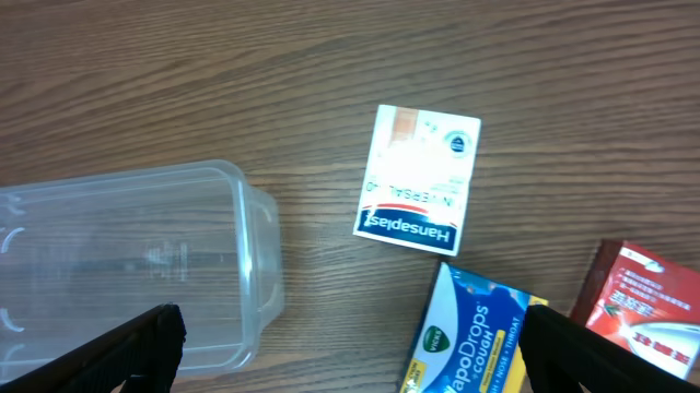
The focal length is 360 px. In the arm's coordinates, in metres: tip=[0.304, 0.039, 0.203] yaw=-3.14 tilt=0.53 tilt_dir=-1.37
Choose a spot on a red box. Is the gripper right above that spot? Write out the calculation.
Red box: pixel (645, 300)
Where the gripper would land: (376, 259)
Error right in the picture ≈ 0.192 m
Error up in the picture ≈ -0.023 m
Picture right, in the arm's axes = (cos(yaw), sin(yaw)) = (cos(-3.14), sin(-3.14)) = (-1.000, -0.002)
Picture up, in the arm's axes = (-sin(yaw), cos(yaw)) = (0.002, -1.000)
Move = error right · picture right + error up · picture up = 0.192 · (-1.000, -0.002) + (-0.023) · (0.002, -1.000) = (-0.192, 0.023) m
New position = tip + move = (0.304, 0.039) + (-0.192, 0.023) = (0.112, 0.062) m
Length of the move = √((-0.192)² + 0.023²) = 0.193 m
Lined up (within 0.02 m)? 0.193 ≥ 0.02, so no
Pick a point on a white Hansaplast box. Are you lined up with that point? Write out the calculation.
White Hansaplast box: pixel (421, 176)
Where the gripper would land: (376, 259)
Error right in the picture ≈ 0.036 m
Error up in the picture ≈ 0.067 m
Picture right, in the arm's axes = (cos(yaw), sin(yaw)) = (cos(-3.14), sin(-3.14)) = (-1.000, -0.002)
Picture up, in the arm's axes = (-sin(yaw), cos(yaw)) = (0.002, -1.000)
Move = error right · picture right + error up · picture up = 0.036 · (-1.000, -0.002) + 0.067 · (0.002, -1.000) = (-0.036, -0.067) m
New position = tip + move = (0.304, 0.039) + (-0.036, -0.067) = (0.268, -0.028) m
Length of the move = √((-0.036)² + (-0.067)²) = 0.076 m
Lined up (within 0.02 m)? 0.076 ≥ 0.02, so no
